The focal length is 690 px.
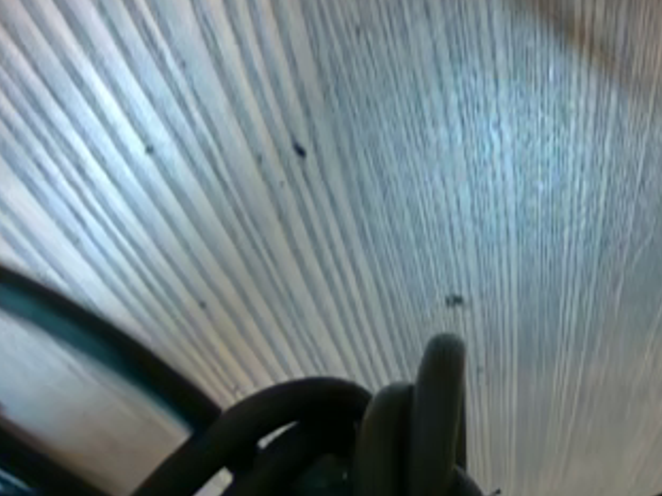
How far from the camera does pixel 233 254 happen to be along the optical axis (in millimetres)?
225

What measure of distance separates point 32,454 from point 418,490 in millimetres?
368

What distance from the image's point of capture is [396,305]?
0.775 feet

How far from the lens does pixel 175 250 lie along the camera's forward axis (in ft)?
0.75

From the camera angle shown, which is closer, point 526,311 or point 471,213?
point 471,213

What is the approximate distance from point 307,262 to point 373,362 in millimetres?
66

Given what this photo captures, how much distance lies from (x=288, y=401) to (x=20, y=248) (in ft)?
0.51

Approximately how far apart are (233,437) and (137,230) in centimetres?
12.4

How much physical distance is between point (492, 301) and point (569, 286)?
26 mm

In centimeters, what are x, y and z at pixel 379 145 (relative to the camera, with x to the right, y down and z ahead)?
(1.3, -2.6, 18.0)

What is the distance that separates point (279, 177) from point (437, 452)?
0.393 ft

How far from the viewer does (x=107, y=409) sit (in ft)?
1.12

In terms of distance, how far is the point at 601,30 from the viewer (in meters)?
0.14

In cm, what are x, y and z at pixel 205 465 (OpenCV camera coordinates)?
(-2.0, 3.5, 11.1)

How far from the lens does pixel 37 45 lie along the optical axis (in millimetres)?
172

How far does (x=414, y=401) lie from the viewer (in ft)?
0.31

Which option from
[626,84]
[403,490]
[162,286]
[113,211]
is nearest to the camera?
[403,490]

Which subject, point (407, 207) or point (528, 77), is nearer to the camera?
point (528, 77)

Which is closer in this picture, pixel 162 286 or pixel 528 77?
pixel 528 77

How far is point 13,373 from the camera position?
0.32 m

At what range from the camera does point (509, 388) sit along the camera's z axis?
27.5 centimetres

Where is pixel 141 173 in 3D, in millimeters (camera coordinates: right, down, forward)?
(-51, -20, 201)

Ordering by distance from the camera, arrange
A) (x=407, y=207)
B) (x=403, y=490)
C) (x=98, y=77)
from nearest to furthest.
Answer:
(x=403, y=490), (x=98, y=77), (x=407, y=207)
